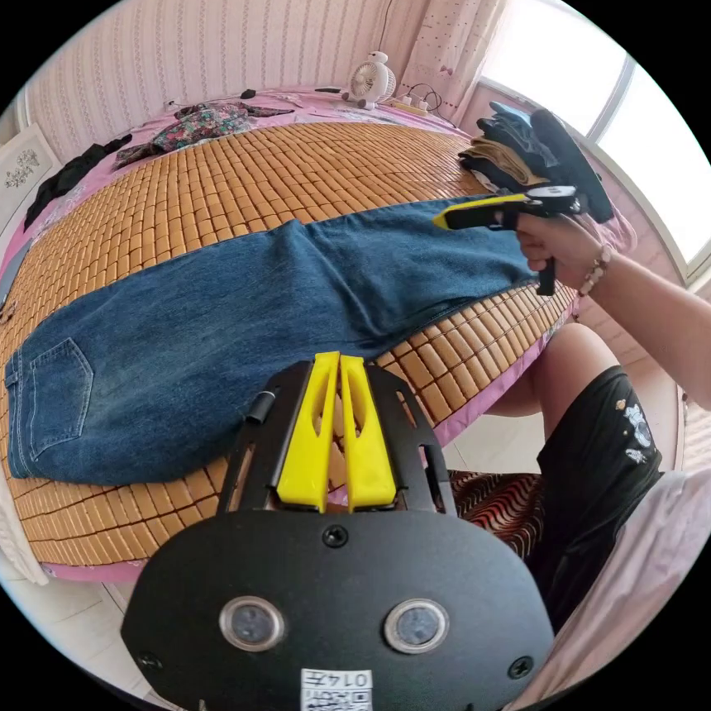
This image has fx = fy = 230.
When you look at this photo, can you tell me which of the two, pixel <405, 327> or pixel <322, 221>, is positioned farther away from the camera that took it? pixel <322, 221>
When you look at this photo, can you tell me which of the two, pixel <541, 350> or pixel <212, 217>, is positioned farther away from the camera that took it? pixel <541, 350>
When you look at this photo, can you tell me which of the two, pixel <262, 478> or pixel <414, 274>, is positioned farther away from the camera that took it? pixel <414, 274>
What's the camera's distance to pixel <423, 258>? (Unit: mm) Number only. 312
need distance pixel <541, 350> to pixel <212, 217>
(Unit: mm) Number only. 630
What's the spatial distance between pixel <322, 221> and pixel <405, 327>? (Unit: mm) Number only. 198
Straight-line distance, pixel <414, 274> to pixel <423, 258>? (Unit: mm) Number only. 42
